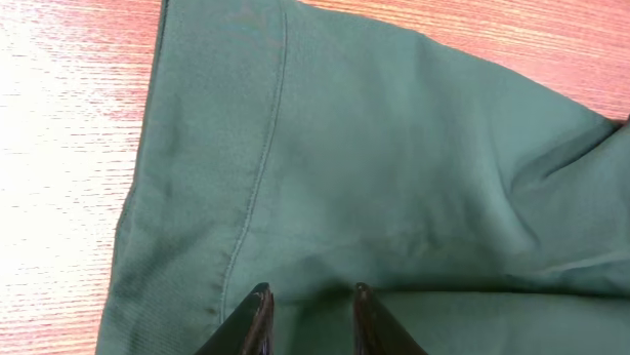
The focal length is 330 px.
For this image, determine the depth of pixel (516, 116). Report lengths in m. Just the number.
0.202
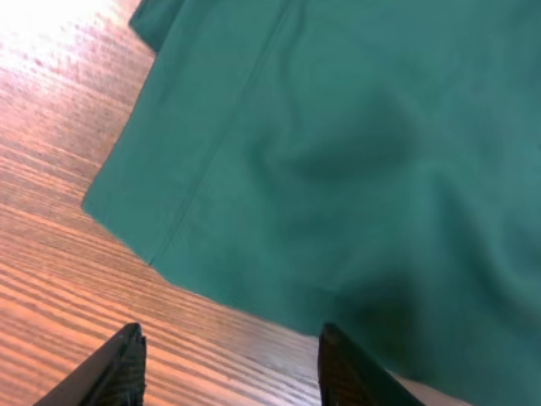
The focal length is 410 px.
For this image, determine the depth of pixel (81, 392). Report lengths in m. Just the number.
0.061
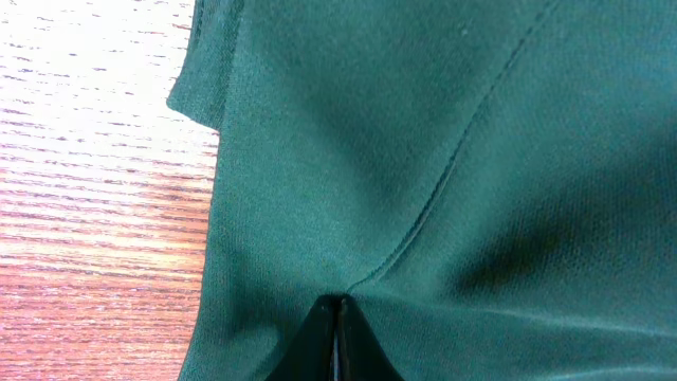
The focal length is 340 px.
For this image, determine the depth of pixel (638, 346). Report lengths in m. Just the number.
0.111
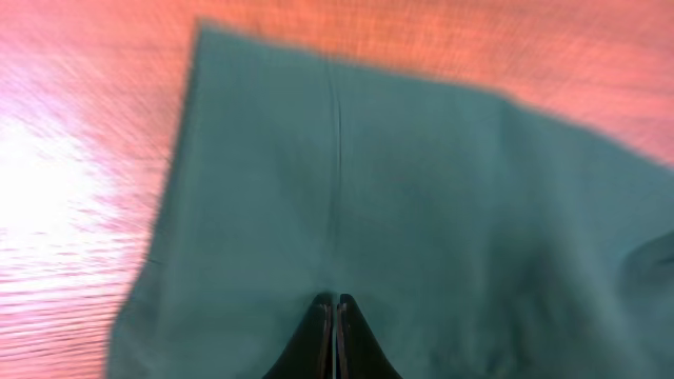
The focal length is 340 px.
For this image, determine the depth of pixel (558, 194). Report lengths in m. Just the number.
0.168
